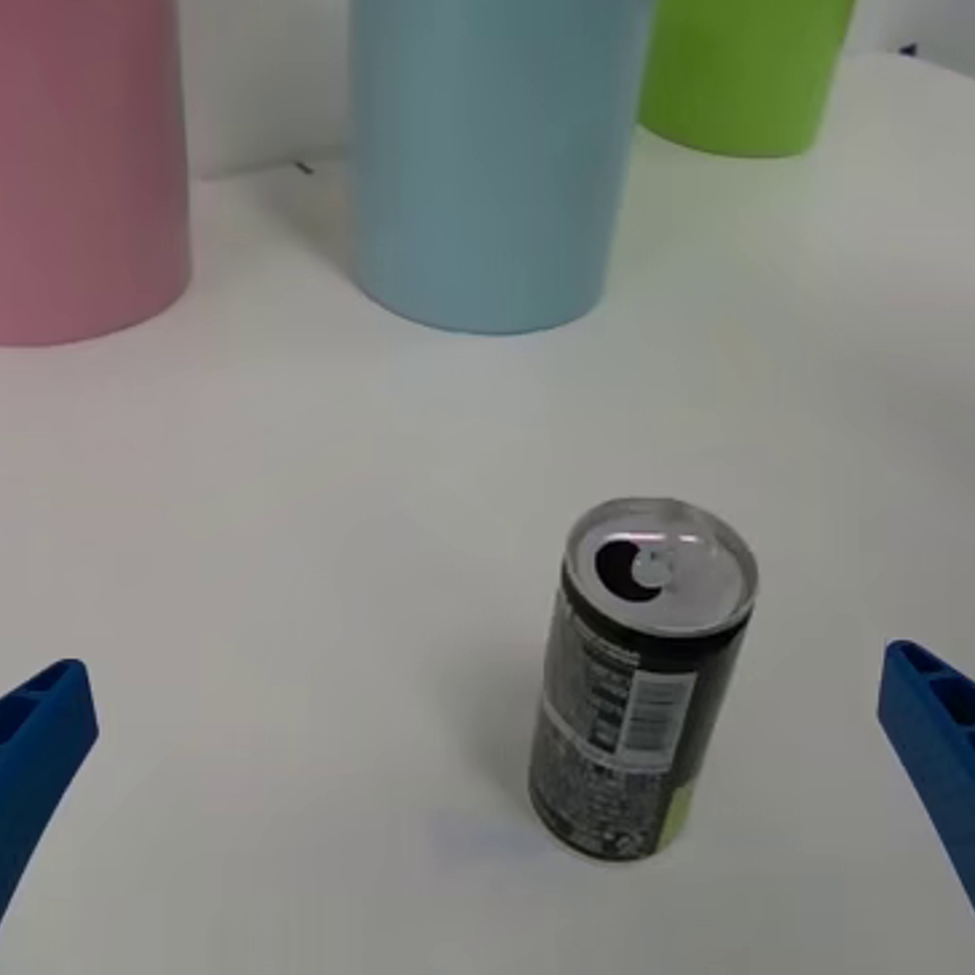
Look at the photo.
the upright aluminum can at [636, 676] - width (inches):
2.0
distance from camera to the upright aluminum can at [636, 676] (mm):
273
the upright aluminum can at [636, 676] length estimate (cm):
11.3
